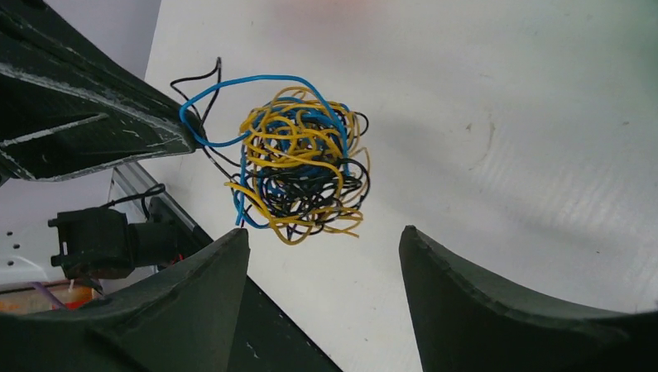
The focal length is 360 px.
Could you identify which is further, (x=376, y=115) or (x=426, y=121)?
(x=376, y=115)

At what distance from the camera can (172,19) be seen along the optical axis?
57.7 cm

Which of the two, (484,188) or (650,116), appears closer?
(650,116)

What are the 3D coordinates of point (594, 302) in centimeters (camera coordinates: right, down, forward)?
(15.1, 6.6, 20.1)

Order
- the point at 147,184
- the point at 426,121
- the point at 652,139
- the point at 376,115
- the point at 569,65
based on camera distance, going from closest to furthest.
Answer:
the point at 652,139 → the point at 569,65 → the point at 426,121 → the point at 376,115 → the point at 147,184

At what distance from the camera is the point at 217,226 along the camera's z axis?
18.02 inches

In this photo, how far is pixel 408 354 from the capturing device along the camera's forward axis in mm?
273

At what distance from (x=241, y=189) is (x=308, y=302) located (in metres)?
0.219

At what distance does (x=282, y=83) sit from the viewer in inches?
15.28

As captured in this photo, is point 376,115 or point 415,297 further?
point 376,115

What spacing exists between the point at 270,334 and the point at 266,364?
0.111ft

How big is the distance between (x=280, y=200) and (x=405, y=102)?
171 millimetres

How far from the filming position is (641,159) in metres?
0.191

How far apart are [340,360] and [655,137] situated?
0.275 m

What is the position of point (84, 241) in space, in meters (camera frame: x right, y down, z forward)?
(-0.300, 0.069, 0.432)

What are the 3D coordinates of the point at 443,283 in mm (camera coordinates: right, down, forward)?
(31, 26, 95)

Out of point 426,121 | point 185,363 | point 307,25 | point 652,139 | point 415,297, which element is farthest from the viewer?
point 307,25

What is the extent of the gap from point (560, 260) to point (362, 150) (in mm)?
167

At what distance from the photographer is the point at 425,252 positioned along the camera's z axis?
0.370 ft

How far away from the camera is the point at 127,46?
2.138 ft

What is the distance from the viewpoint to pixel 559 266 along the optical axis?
0.213 meters

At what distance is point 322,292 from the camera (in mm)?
334

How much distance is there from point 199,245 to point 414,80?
35.7cm
